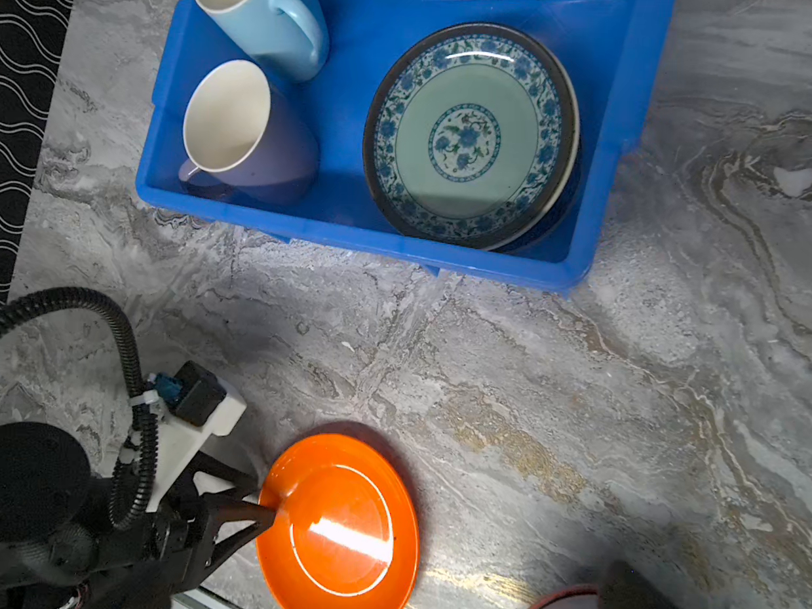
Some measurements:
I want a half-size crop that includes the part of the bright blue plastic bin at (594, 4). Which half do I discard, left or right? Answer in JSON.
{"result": "left"}

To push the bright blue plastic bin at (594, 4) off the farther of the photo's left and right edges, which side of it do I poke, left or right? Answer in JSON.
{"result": "right"}

